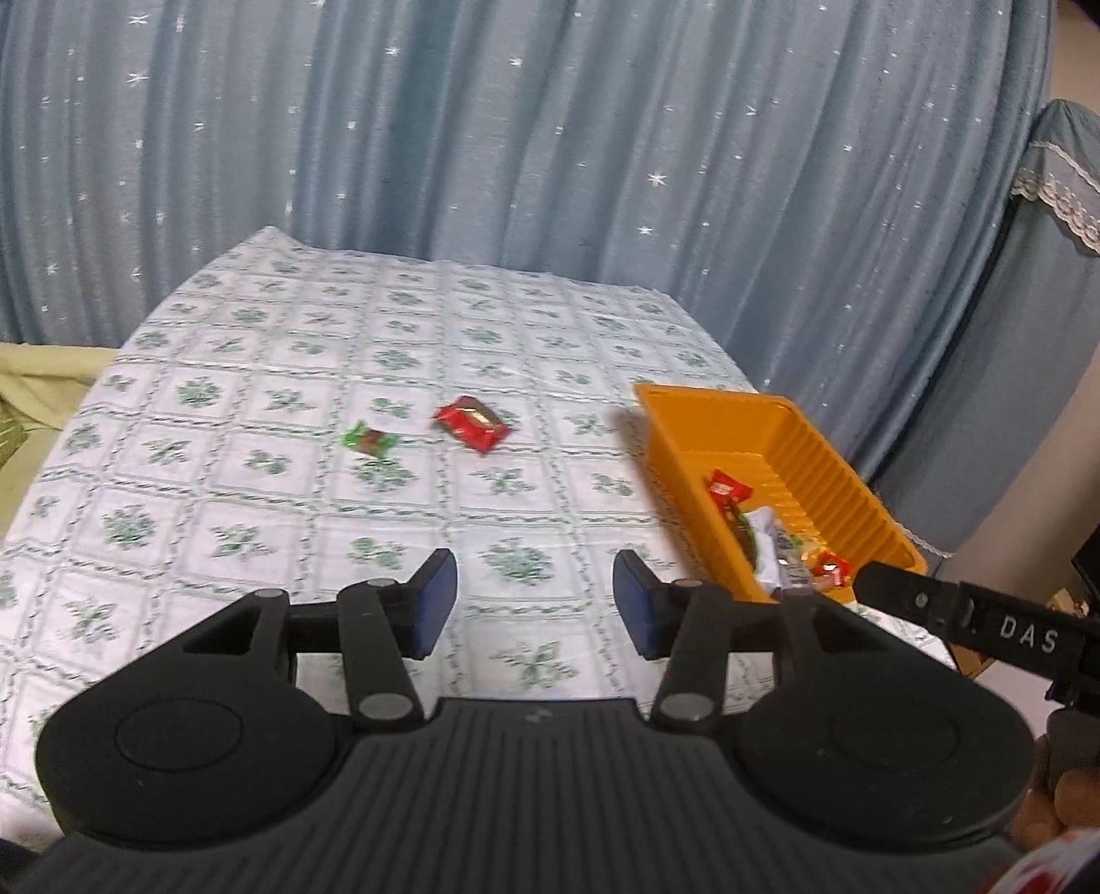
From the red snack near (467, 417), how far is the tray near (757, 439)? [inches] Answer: 13.0
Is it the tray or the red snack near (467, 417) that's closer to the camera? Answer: red snack
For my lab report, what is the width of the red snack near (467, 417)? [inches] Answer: 1.5
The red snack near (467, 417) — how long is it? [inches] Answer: 2.2
